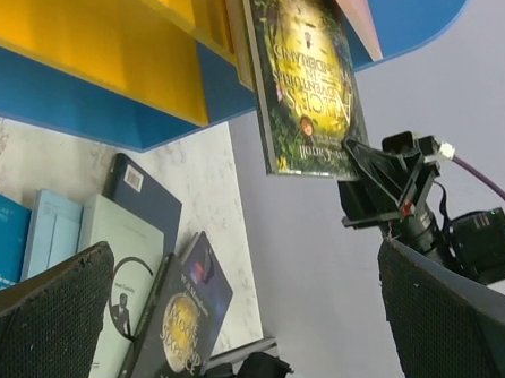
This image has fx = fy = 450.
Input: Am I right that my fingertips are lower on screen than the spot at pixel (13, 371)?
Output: No.
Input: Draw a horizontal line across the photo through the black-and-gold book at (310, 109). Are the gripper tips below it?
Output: Yes.
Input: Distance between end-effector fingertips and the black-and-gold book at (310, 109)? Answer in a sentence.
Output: The black-and-gold book at (310, 109) sits 26.0 cm from the gripper's fingertips.
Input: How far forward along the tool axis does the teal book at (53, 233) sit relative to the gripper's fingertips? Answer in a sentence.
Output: Along the tool axis, the teal book at (53, 233) sits beyond the tool tip by 19.6 cm.
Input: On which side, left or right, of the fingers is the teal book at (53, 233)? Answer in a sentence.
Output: From the hand's current position, the teal book at (53, 233) is to the left.
